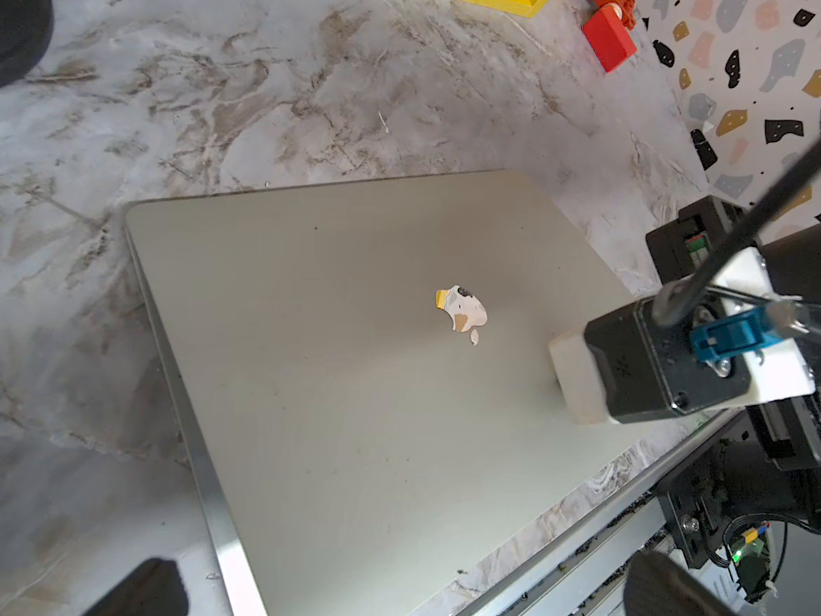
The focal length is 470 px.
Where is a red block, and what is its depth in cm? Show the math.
Position in the image: (609, 38)
Edges: (597, 13), (623, 60)
Span in the image = sqrt((623 - 597)^2 + (60 - 13)^2) = 54 px
Physical span: about 5.7 cm
Distance = focal length * physical span / span in the image = 470 * 5.7 / 54 = 49.6 cm
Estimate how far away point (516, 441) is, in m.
0.217
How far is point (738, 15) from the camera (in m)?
0.615
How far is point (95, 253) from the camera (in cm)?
22.6
